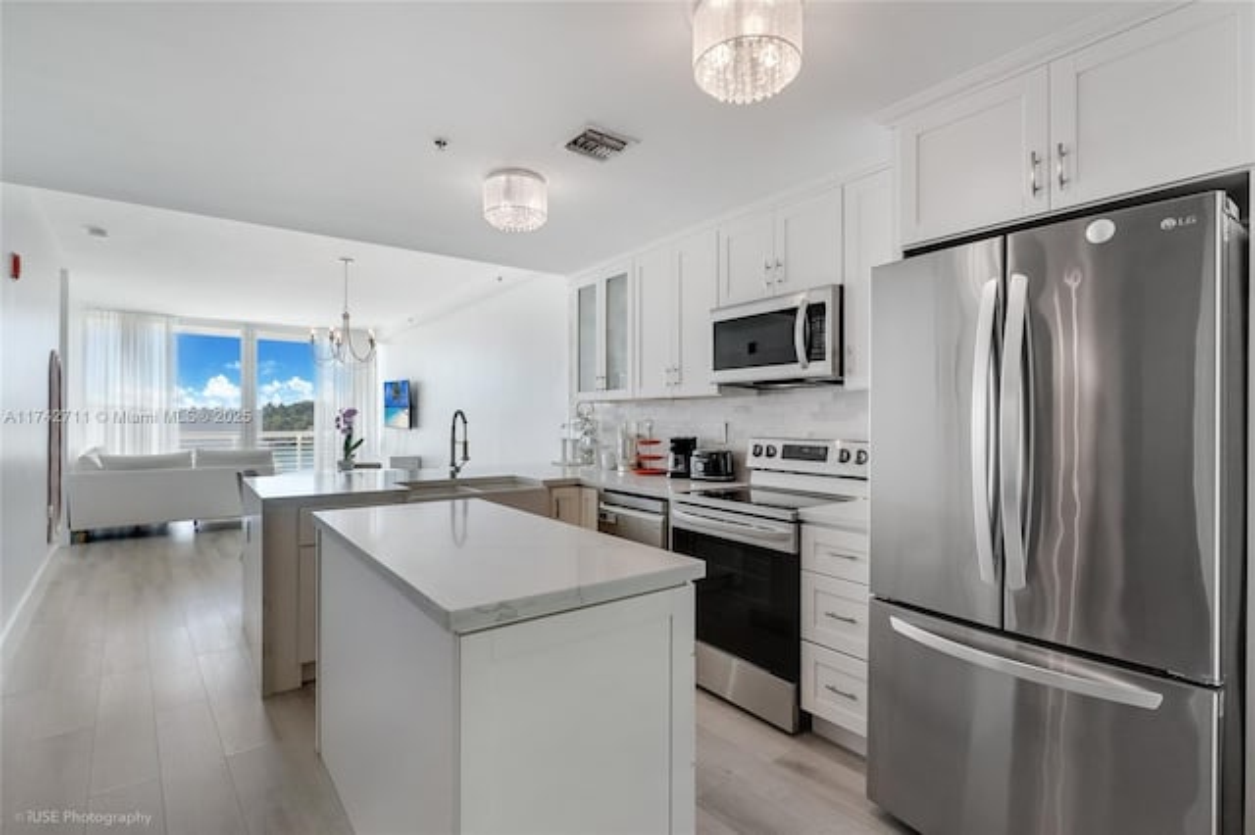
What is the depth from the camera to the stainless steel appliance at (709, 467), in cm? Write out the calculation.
Edge pixels: (689, 465), (734, 465)
Actual size across the view ≈ 24.7 cm
Apparent size = 734 - 689 = 45 px
Focal length ≈ 610 px
Distance = focal length · actual size / apparent size = 610 · 24.7 / 45 = 334.8 cm
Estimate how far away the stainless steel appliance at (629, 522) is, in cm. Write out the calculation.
Edge pixels: (598, 513), (669, 526)
Actual size across the view ≈ 36.8 cm
Apparent size = √((669 - 598)² + (526 - 513)²) = 72 px
Distance = focal length · actual size / apparent size = 610 · 36.8 / 72 = 311.8 cm
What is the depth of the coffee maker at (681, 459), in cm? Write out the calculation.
Edge pixels: (682, 436), (682, 478)
Actual size across the view ≈ 24.6 cm
Apparent size = 478 - 436 = 42 px
Distance = focal length · actual size / apparent size = 610 · 24.6 / 42 = 357.3 cm
